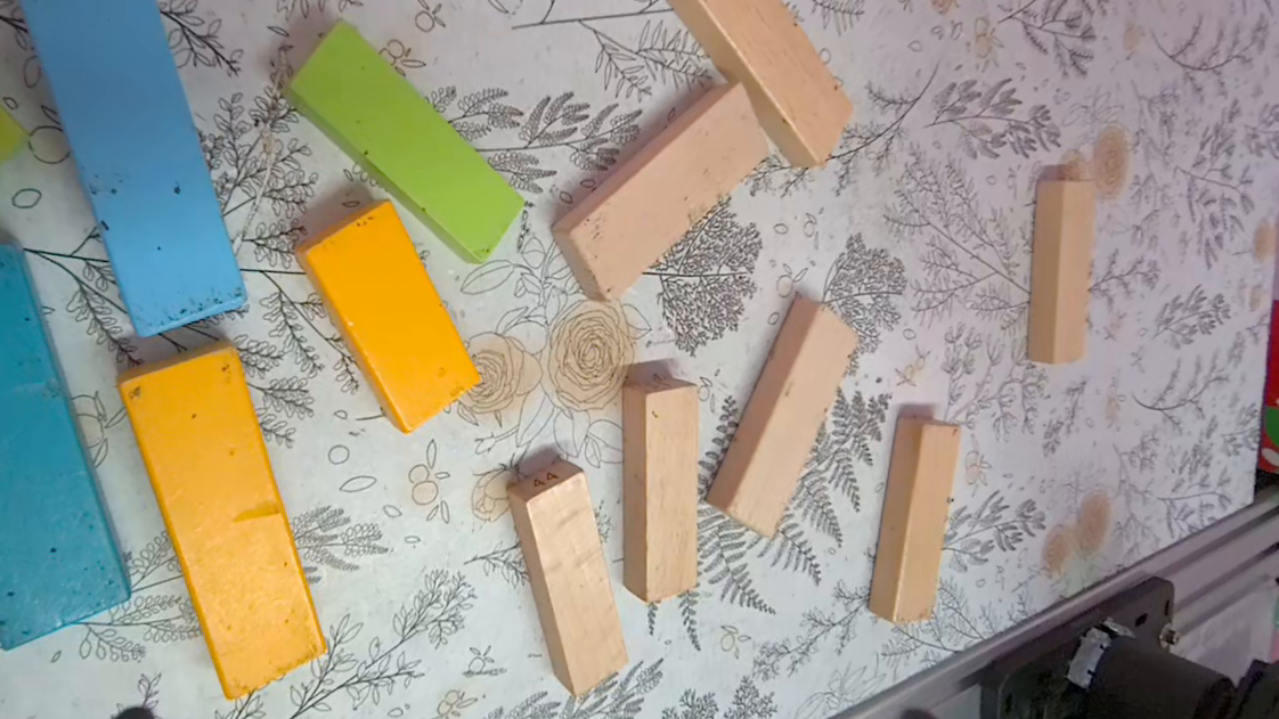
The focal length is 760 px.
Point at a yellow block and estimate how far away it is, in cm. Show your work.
Pixel: (192, 414)
Endpoints: (176, 362), (277, 677)
Apparent size = sqrt((277 - 176)**2 + (677 - 362)**2) = 331 px
Real size ~ 8.9 cm
Distance = focal length * real size / apparent size = 760 * 8.9 / 331 = 20.4 cm
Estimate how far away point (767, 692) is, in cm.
34.0
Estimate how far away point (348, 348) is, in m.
0.233
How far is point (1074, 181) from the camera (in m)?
0.389
